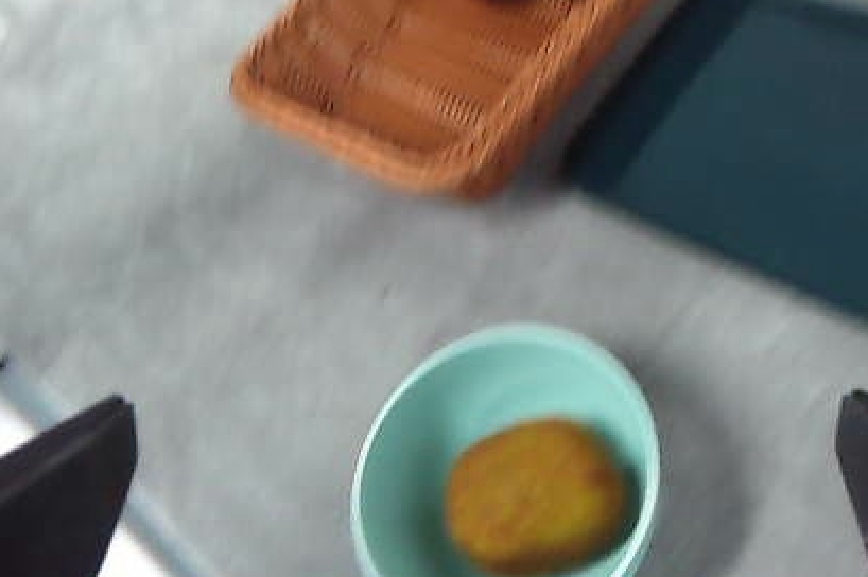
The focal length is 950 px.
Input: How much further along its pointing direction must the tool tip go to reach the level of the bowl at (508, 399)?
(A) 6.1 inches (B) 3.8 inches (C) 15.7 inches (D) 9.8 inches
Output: D
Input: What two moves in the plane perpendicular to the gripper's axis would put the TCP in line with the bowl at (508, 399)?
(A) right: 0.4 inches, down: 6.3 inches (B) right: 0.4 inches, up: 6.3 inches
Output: A
